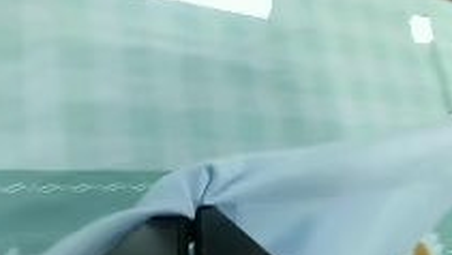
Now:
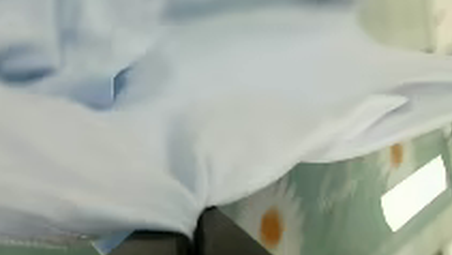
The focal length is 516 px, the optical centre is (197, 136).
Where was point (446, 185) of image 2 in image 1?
out of view
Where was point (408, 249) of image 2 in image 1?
out of view
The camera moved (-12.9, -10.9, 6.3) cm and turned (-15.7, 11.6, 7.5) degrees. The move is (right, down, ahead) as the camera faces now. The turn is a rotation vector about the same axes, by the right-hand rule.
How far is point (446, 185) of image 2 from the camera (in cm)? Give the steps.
In image 1: out of view, so can't triangulate
Estimated depth ≈ 88.3 cm
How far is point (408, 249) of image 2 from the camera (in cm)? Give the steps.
In image 1: out of view, so can't triangulate
Estimated depth ≈ 78.0 cm
